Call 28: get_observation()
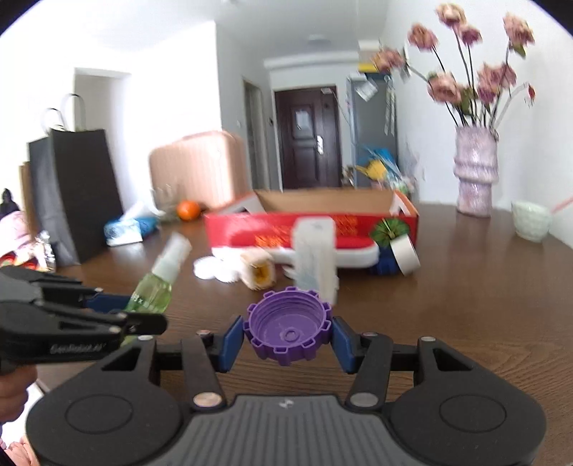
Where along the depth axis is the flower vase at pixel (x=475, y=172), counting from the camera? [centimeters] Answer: 52.7
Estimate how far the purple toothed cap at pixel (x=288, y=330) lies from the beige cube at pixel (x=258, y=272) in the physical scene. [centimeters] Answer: 18.2
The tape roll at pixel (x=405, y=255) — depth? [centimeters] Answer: 30.3
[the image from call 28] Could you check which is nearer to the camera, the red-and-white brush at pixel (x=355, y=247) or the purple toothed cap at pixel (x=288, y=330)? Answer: purple toothed cap
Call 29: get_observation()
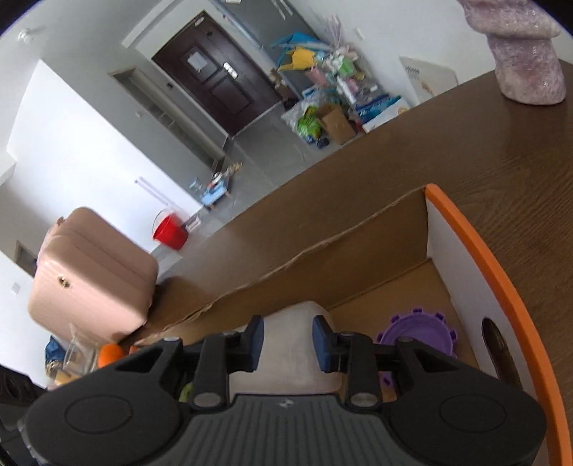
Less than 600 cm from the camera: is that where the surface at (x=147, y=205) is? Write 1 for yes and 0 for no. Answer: 1
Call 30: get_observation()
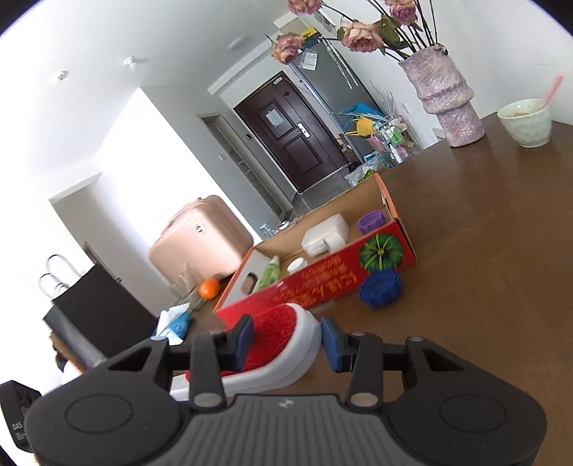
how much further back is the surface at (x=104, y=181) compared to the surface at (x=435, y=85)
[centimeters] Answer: 263.6
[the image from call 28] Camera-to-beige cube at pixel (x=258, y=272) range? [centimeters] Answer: 31.6
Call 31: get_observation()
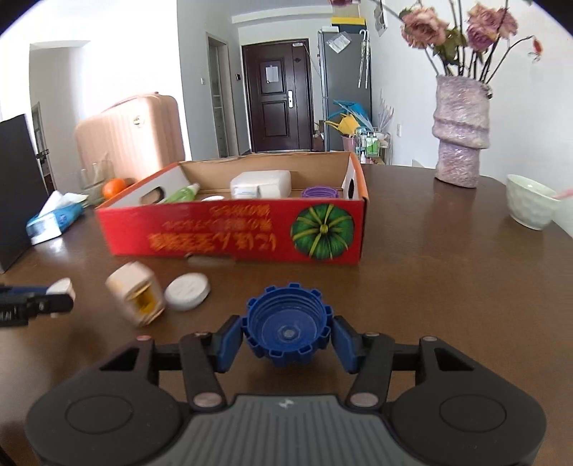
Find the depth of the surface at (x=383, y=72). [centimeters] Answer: 176.3
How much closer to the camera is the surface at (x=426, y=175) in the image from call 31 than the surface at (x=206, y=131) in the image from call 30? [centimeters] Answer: 272.5
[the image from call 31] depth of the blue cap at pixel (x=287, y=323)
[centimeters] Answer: 13.7
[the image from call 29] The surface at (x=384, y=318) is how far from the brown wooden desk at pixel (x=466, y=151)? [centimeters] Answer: 19.6
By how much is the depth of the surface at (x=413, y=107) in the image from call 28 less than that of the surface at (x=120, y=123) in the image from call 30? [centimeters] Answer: 74.8
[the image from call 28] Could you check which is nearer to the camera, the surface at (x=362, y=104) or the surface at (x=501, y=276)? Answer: surface at (x=501, y=276)
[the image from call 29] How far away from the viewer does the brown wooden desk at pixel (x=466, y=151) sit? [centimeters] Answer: 21.5
